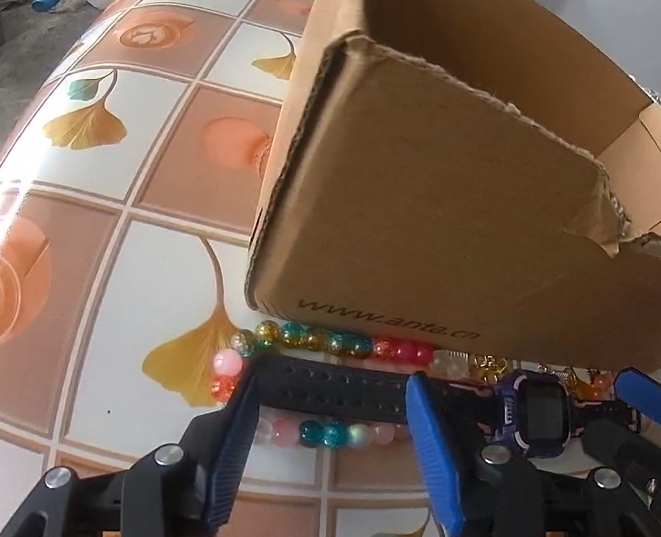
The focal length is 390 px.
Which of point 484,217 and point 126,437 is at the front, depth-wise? point 484,217
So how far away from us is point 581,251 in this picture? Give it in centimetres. 9.1 centimetres
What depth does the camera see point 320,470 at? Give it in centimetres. 12.7 centimetres
